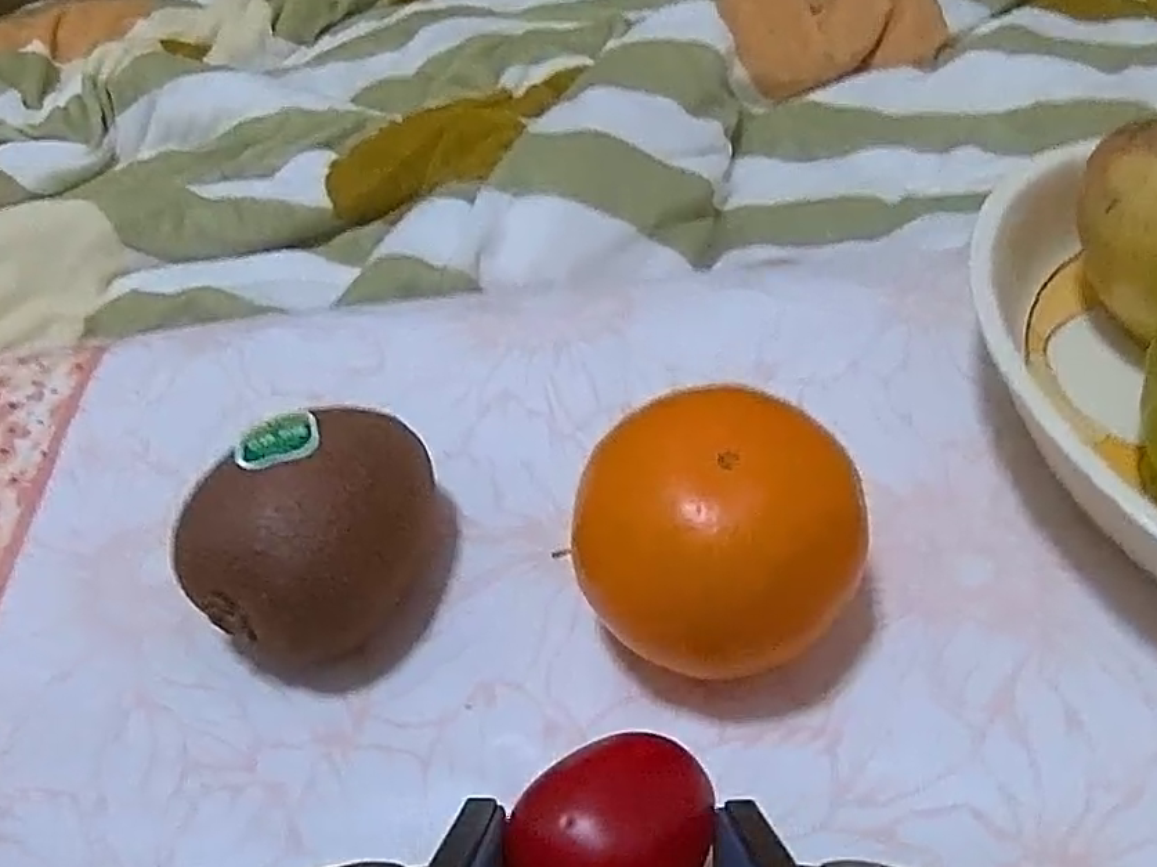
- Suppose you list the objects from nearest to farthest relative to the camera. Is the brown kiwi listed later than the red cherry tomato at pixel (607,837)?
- Yes
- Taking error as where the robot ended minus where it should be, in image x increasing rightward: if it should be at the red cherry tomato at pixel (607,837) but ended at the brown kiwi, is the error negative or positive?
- Negative
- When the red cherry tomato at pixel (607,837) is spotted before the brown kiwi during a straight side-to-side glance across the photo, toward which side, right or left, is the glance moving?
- Left
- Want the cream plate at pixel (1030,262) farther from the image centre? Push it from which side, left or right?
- Left
